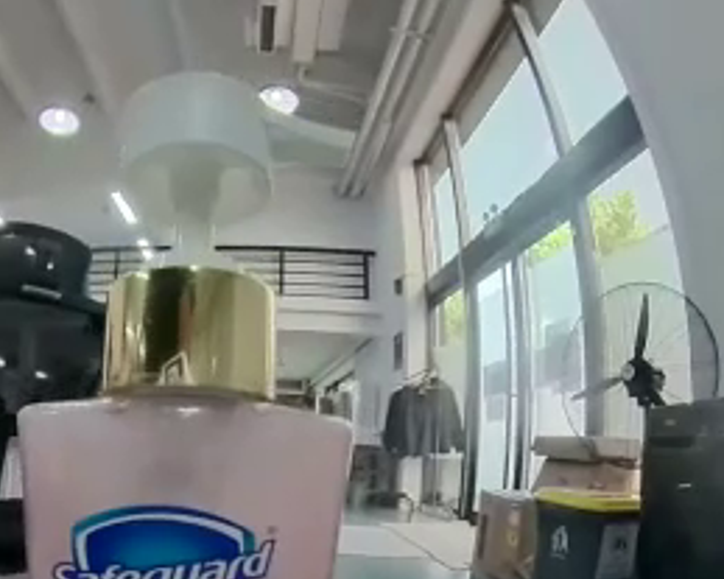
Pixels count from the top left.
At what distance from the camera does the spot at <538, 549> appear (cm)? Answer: about 186.1 centimetres
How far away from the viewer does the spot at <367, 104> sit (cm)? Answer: about 648.6 centimetres
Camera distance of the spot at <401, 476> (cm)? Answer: about 544.2 centimetres
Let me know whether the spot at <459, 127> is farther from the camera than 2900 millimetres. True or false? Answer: true
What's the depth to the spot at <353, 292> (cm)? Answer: about 726.7 centimetres
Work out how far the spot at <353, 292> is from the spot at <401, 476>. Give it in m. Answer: about 3.041 metres
